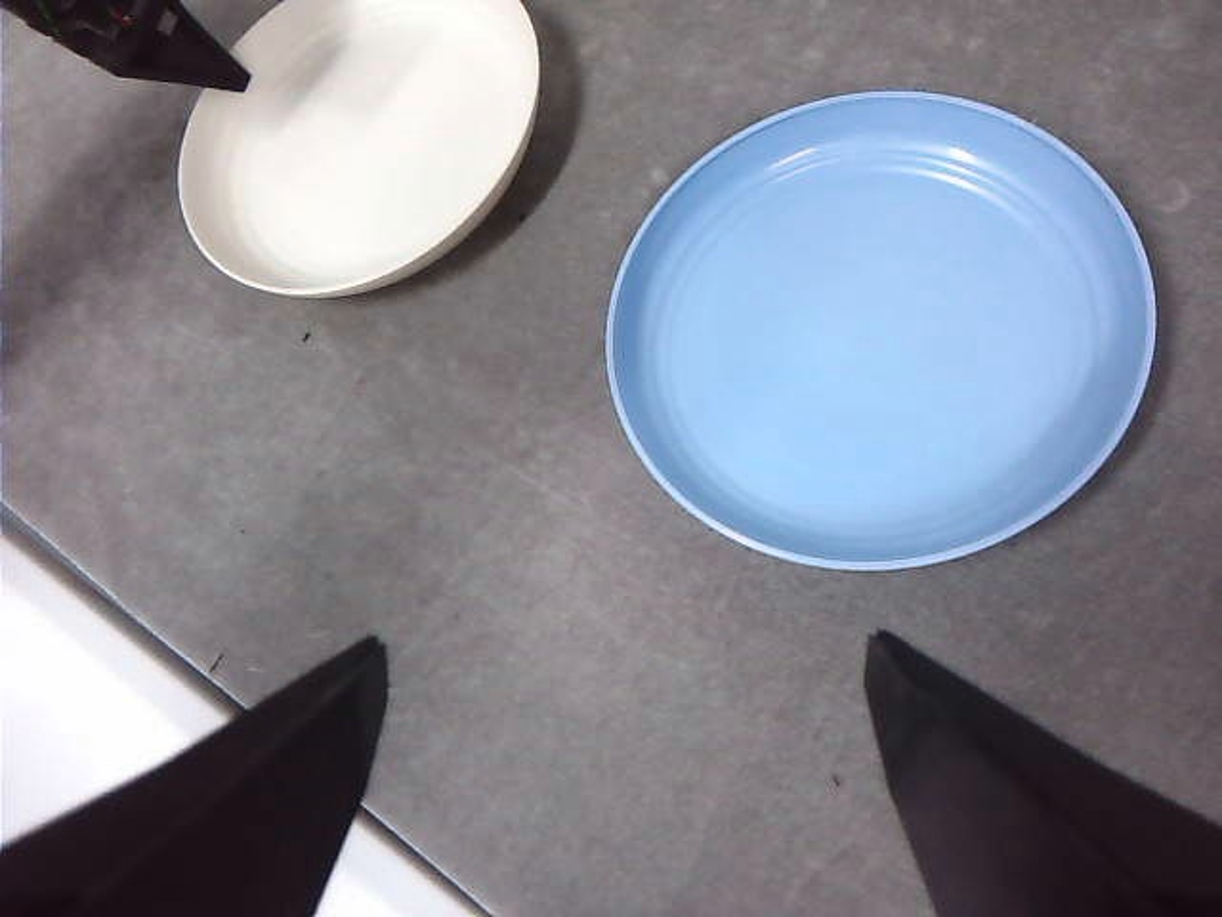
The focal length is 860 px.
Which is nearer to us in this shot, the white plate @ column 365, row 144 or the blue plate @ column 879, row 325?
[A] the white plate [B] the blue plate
B
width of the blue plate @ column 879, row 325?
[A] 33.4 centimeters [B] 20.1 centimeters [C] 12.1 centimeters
B
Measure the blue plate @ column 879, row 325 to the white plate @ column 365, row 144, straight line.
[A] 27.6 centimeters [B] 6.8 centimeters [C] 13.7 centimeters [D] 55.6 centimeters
A
